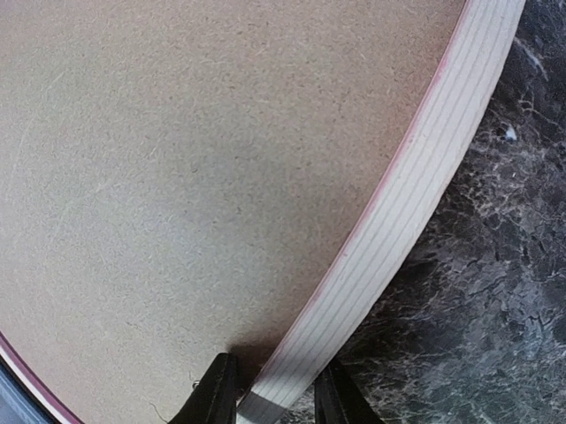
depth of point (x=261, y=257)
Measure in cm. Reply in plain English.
The distance between the lens and point (x=261, y=257) is 8.6 cm.
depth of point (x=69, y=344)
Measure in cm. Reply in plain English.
The distance between the lens and point (x=69, y=344) is 11.5 cm.
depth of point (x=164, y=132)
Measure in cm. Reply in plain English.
The distance between the lens and point (x=164, y=132) is 8.8 cm.
